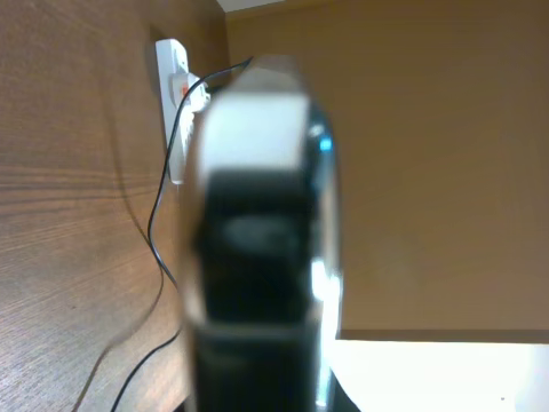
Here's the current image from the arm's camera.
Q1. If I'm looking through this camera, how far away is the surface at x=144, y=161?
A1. 18 inches

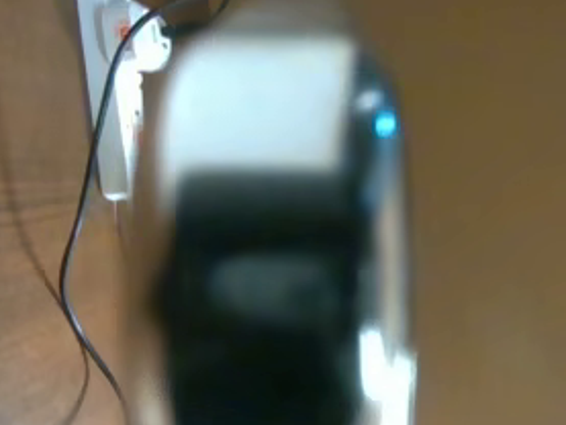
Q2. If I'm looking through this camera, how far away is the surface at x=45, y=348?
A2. 17 inches

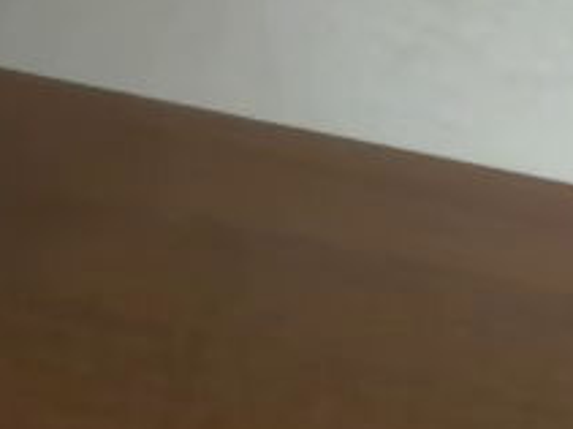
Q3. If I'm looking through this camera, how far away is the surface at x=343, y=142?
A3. 25 inches

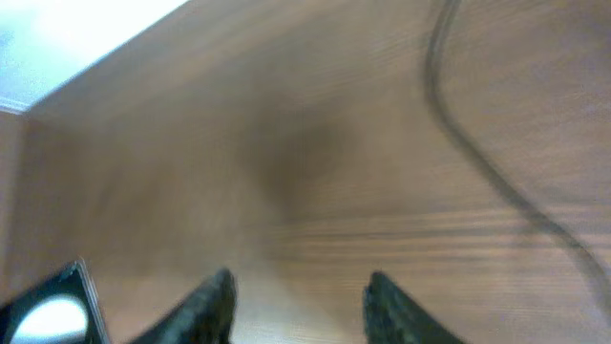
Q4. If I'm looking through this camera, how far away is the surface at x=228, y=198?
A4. 15 inches

